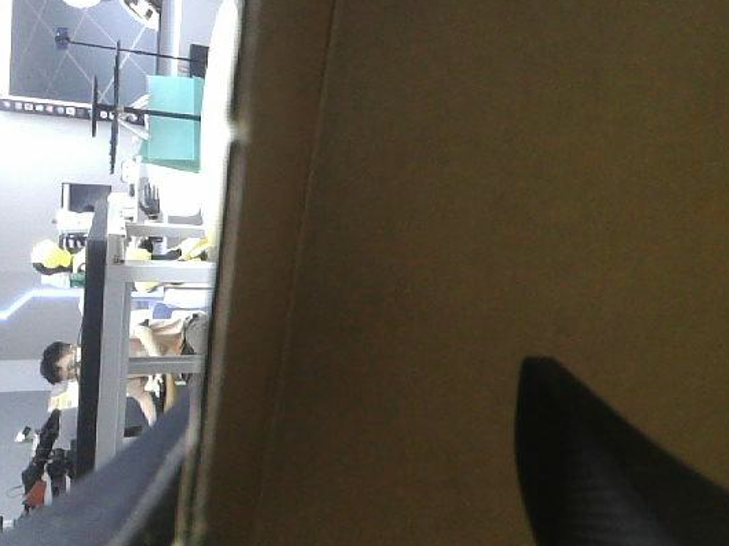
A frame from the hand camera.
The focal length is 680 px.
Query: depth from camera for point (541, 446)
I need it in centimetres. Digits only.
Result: 10.6
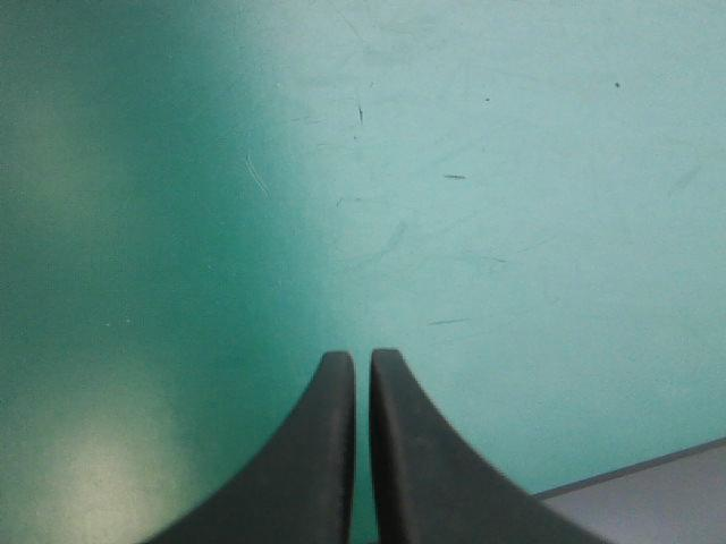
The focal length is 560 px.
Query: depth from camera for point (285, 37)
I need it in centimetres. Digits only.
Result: 26.2
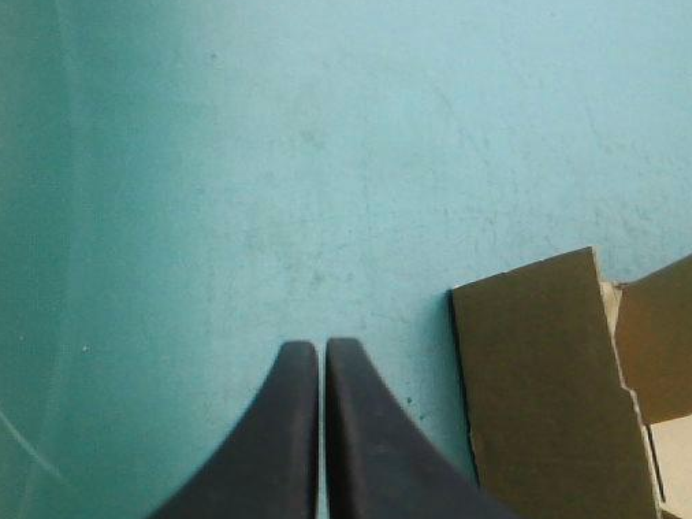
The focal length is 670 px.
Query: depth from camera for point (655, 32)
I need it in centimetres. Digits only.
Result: 46.7
